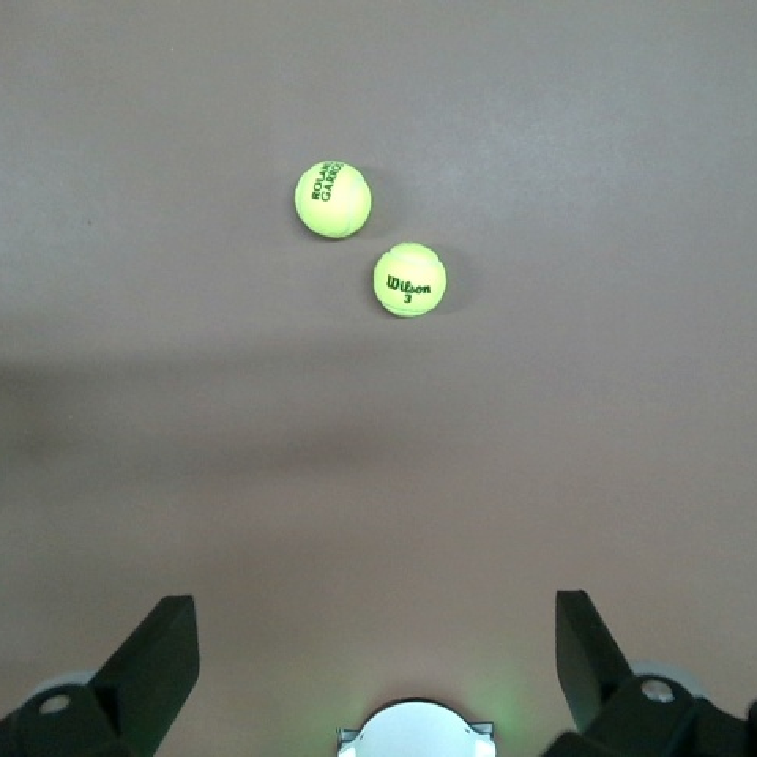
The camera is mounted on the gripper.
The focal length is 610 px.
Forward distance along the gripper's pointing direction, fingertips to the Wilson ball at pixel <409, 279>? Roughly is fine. Approximately 40 centimeters.
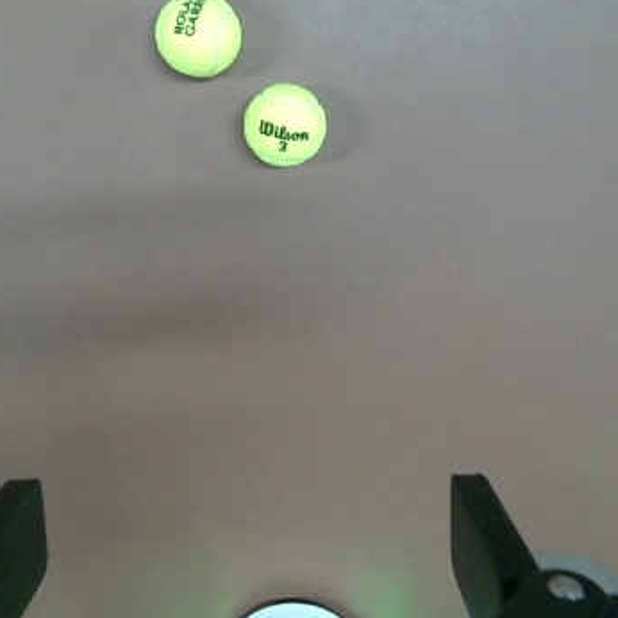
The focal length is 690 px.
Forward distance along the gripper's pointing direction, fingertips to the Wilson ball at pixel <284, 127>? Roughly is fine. Approximately 40 centimeters.
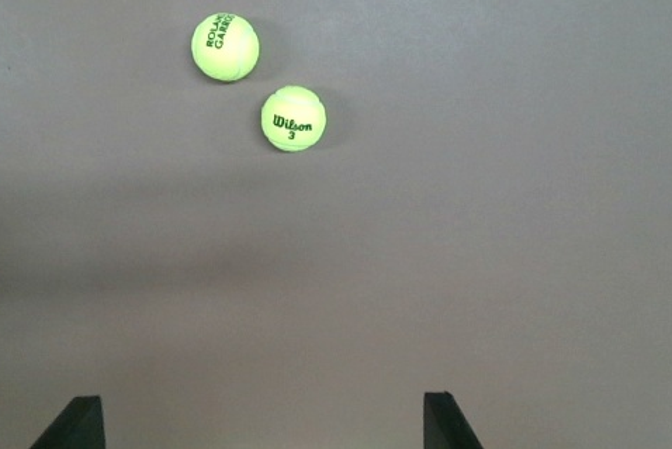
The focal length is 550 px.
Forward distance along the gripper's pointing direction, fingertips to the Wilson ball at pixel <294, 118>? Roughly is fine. Approximately 40 centimeters.
